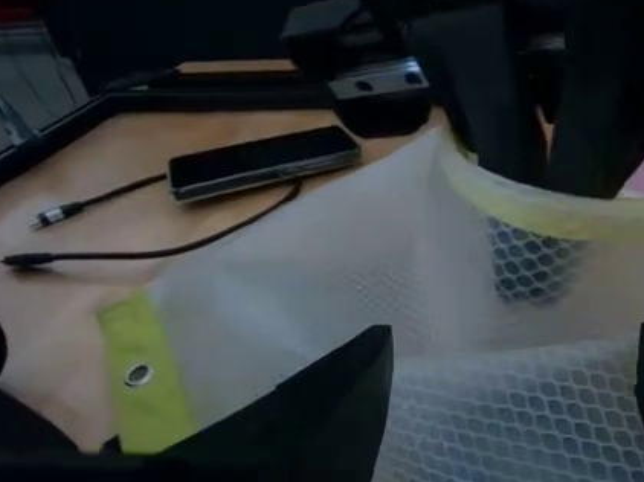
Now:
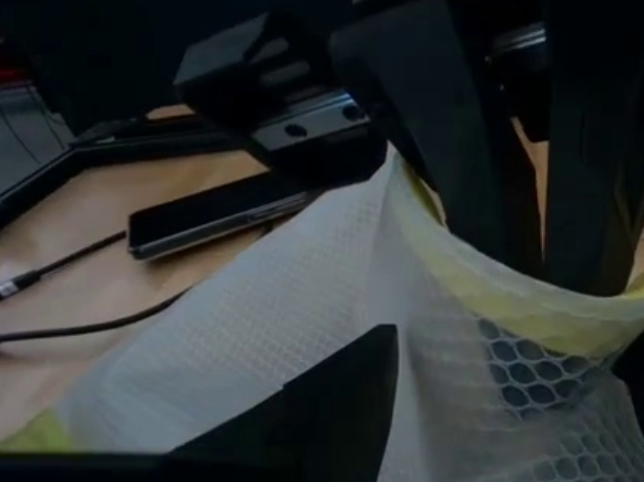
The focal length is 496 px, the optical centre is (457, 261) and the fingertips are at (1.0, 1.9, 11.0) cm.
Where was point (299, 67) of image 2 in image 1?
[374, 36]
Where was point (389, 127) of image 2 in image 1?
[445, 95]
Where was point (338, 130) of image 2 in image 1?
[397, 90]
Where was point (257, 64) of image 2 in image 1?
[348, 29]
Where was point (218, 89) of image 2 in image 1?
[312, 44]
